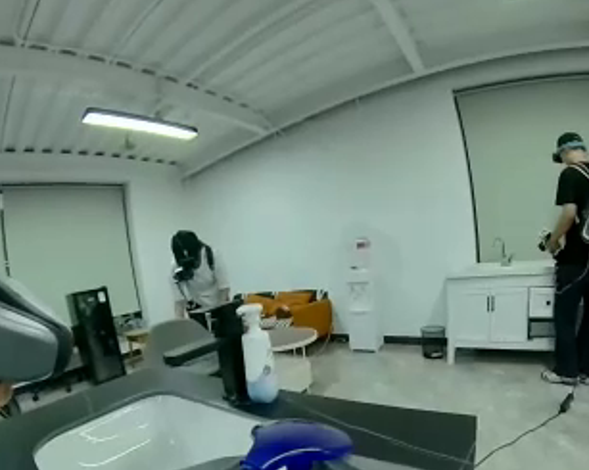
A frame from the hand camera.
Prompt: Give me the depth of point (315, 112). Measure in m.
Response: 3.2m from the camera.

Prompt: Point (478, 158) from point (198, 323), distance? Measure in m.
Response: Roughly 2.9m in a straight line.

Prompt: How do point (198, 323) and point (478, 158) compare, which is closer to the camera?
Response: Point (198, 323), I think.

